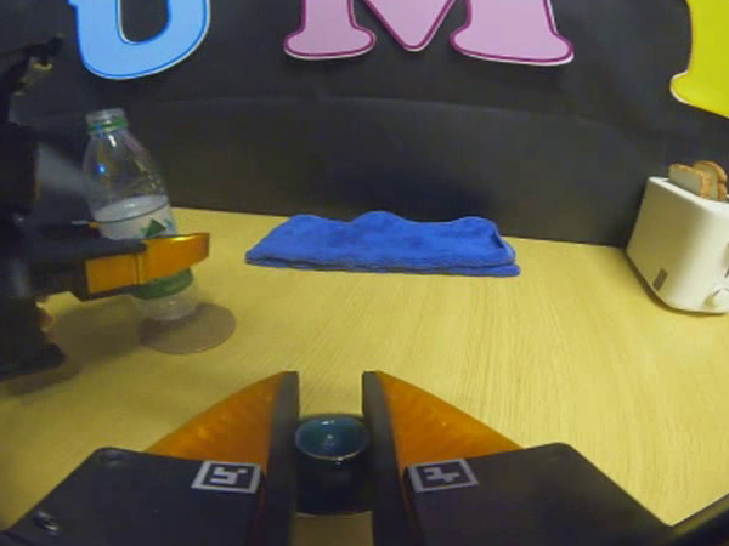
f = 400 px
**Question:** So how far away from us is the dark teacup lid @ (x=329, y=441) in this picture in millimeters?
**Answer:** 108 mm.

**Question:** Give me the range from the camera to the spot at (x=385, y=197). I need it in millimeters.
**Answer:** 573 mm.

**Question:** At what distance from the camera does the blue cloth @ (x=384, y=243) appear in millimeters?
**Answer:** 518 mm.

